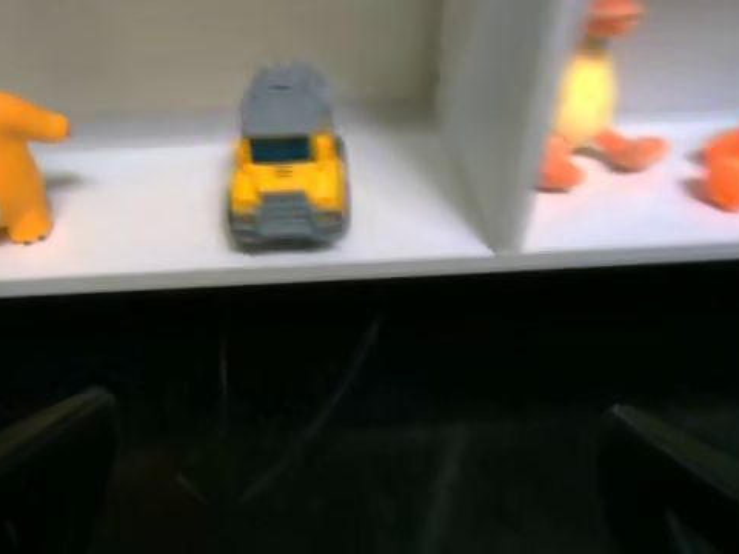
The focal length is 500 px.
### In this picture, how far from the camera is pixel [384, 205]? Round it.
About 31 cm.

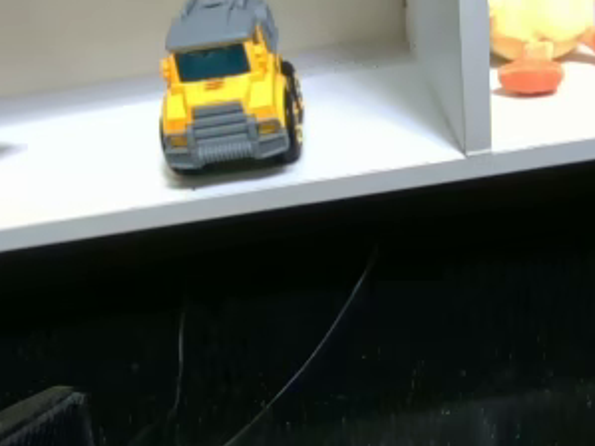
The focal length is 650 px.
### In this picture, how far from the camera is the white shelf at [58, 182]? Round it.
About 35 cm.

